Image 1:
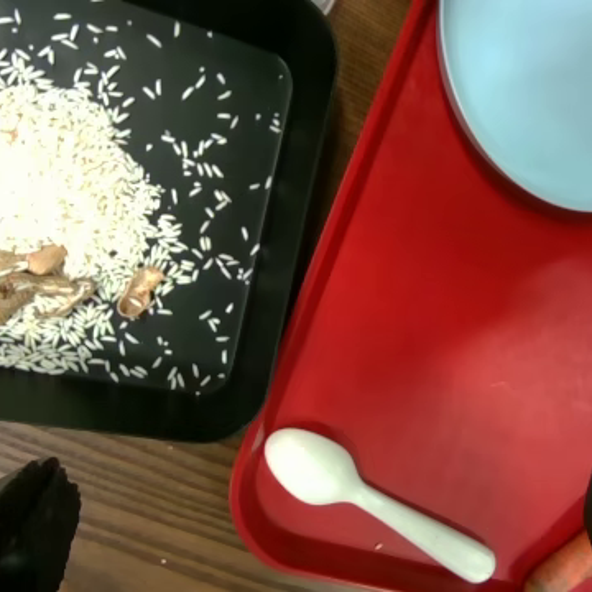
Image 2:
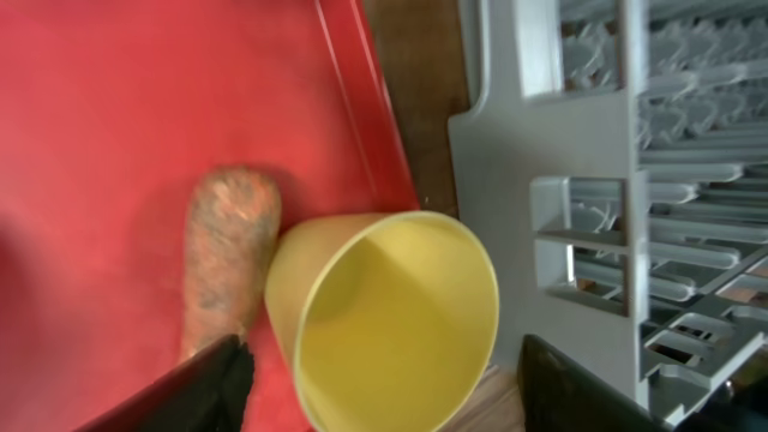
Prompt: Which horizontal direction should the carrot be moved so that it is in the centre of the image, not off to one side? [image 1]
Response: left

